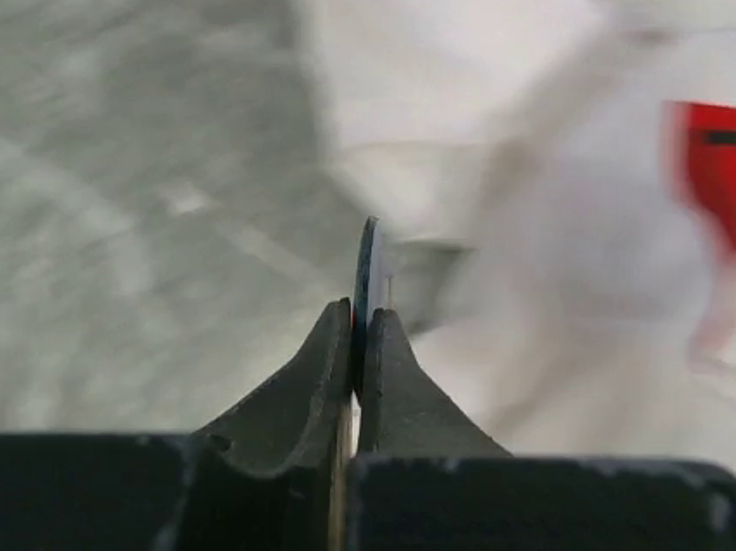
> does the spot at (14,73) sit further than 54 cm away from the lens
(yes/no)
no
> Give an estimate of the distance between the spot at (14,73) and the spot at (325,185).
18.1 cm
> Estimate the camera's range to the spot at (672,327).
20.6 cm
> Which has the larger distance to the camera, the spot at (439,106) or the spot at (384,519)?
the spot at (439,106)
